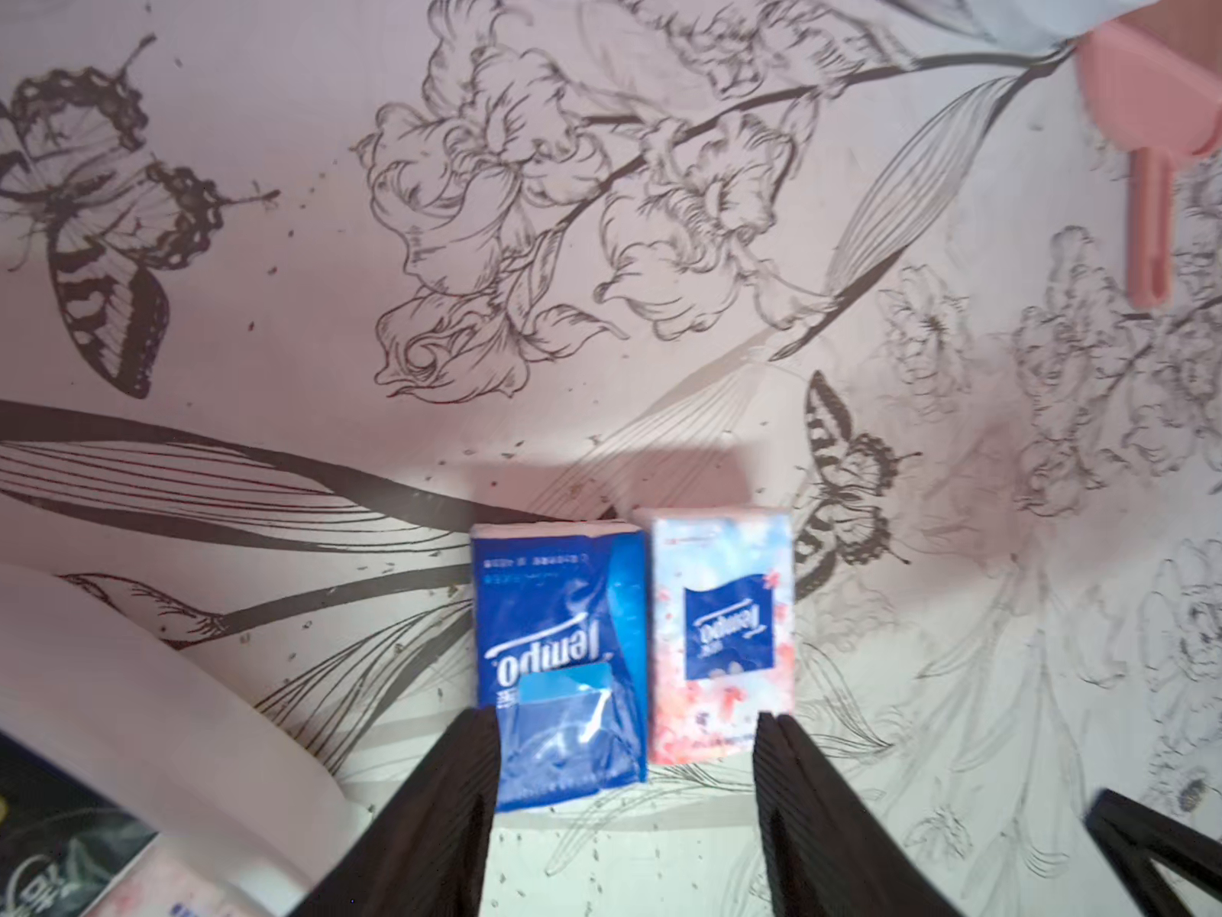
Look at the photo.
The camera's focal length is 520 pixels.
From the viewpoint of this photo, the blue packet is 142 mm away.
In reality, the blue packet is 47 mm wide.
